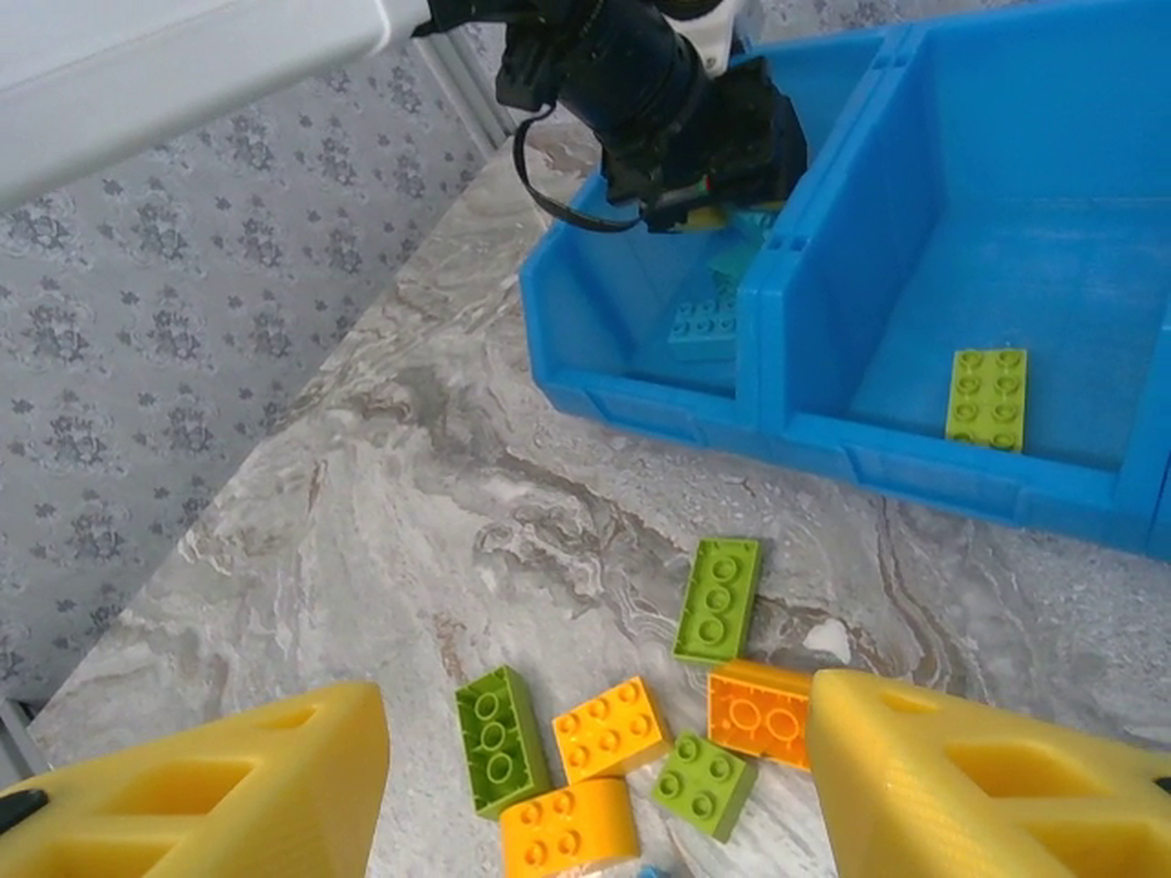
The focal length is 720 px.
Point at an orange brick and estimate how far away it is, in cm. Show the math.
Position in the image: (571, 827)
Edge pixels: (501, 843), (632, 816)
Size in the image = sqrt((632 - 501)^2 + (843 - 816)^2) = 134 px
True size: about 6.0 cm
Distance = focal length * true size / size in the image = 720 * 6.0 / 134 = 32.2 cm
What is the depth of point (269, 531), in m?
0.554
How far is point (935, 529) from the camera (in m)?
0.331
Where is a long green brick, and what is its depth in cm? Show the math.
Position in the image: (721, 589)
Edge pixels: (705, 663), (733, 540)
Size in the image = sqrt((733 - 705)^2 + (663 - 540)^2) = 126 px
True size: about 6.3 cm
Distance = focal length * true size / size in the image = 720 * 6.3 / 126 = 36.0 cm
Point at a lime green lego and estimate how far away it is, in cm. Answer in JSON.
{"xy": [985, 406], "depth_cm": 33.0}
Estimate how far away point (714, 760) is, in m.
0.292
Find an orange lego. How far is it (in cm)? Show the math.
Position in the image: (615, 732)
Edge pixels: (562, 759), (657, 711)
Size in the image = sqrt((657 - 562)^2 + (759 - 711)^2) = 106 px
True size: about 4.8 cm
Distance = focal length * true size / size in the image = 720 * 4.8 / 106 = 32.6 cm
